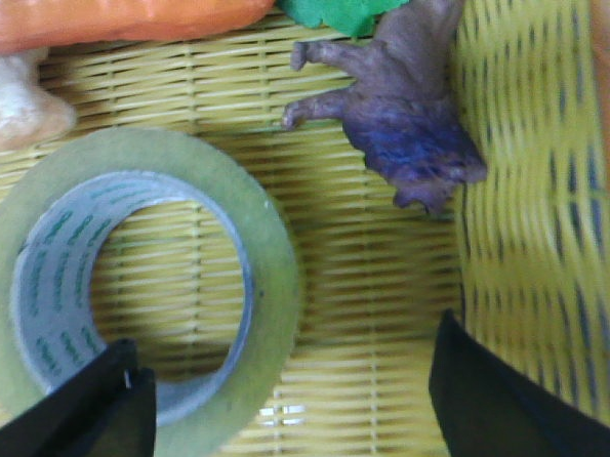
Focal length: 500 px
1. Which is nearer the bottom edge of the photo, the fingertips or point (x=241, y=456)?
point (x=241, y=456)
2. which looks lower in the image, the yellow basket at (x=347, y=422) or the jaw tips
the yellow basket at (x=347, y=422)
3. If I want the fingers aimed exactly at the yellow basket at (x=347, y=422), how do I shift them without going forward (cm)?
2.4 centimeters to the right / 7.2 centimeters down
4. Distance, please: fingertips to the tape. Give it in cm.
10.4 centimeters
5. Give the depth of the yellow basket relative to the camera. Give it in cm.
20.5 centimeters
